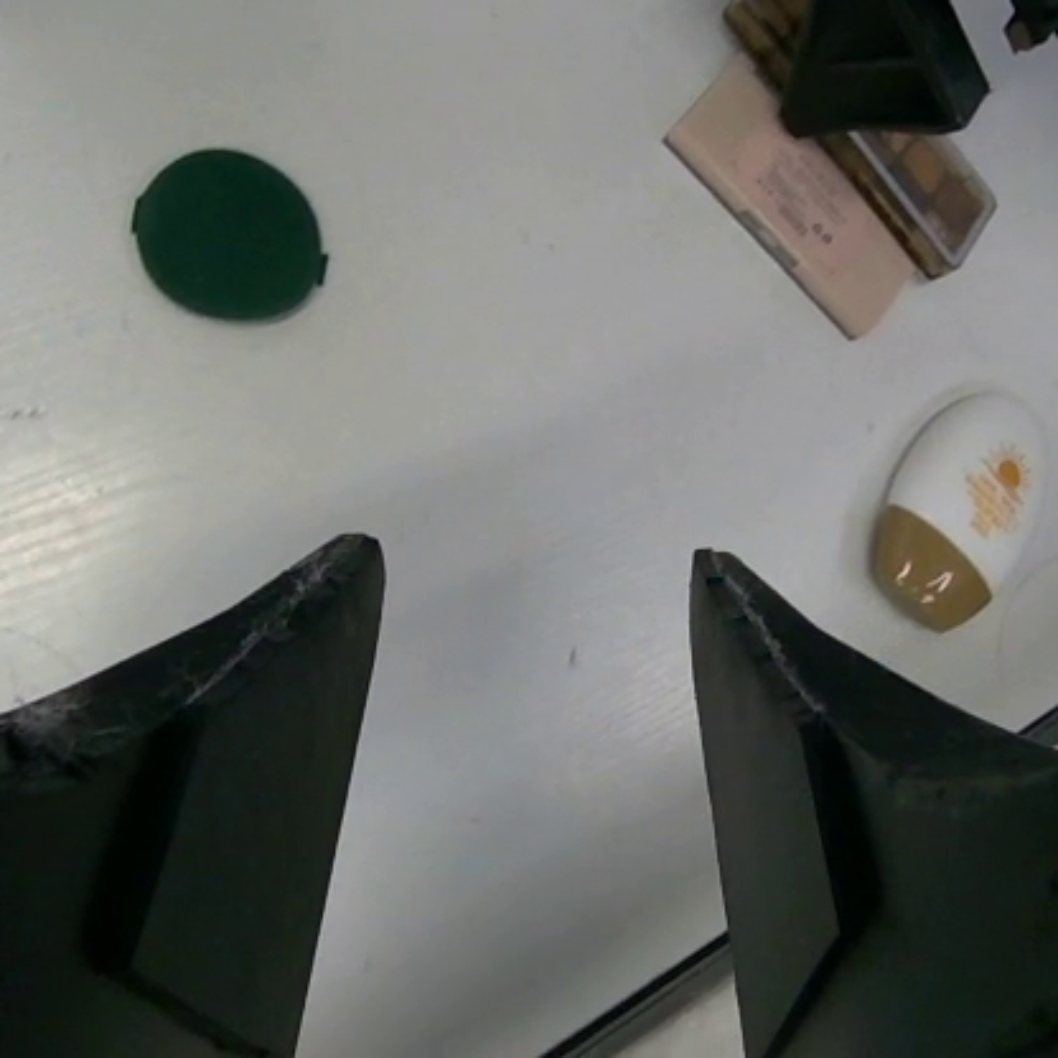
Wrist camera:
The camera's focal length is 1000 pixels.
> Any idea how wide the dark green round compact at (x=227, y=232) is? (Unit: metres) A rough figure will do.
Approximately 0.05 m.
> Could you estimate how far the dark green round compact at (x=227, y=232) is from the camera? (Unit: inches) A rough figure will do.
Maybe 11 in.
